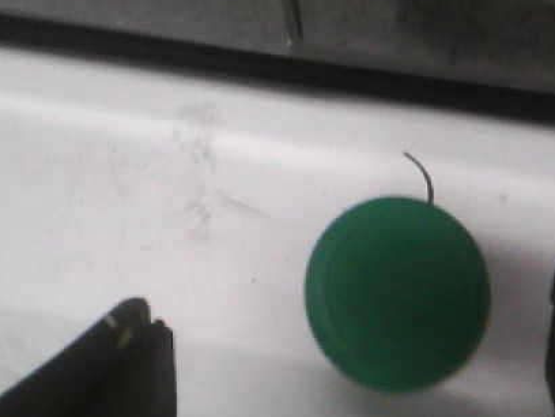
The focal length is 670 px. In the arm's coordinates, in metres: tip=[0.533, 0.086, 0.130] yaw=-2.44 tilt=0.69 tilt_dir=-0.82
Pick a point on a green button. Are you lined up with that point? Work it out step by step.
Green button: at (396, 284)
Spot straight below the gripper: (363, 348)
Offset right in the picture ≈ 0.008 m
Offset up in the picture ≈ 0.012 m
Picture right, in the arm's axes = (cos(yaw), sin(yaw)) = (cos(-2.44), sin(-2.44)) = (-0.764, -0.645)
Picture up, in the arm's axes = (-sin(yaw), cos(yaw)) = (0.645, -0.764)
Move = offset right * picture right + offset up * picture up = 0.008 * (-0.764, -0.645) + 0.012 * (0.645, -0.764) = (0.002, -0.014) m
Goal = tip + move = (0.533, 0.086) + (0.002, -0.014) = (0.535, 0.072) m
Distance to move = sqrt(0.002^2 + (-0.014)^2) = 0.014 m
Lined up (within 0.02 m)? 0.014 < 0.02, so yes
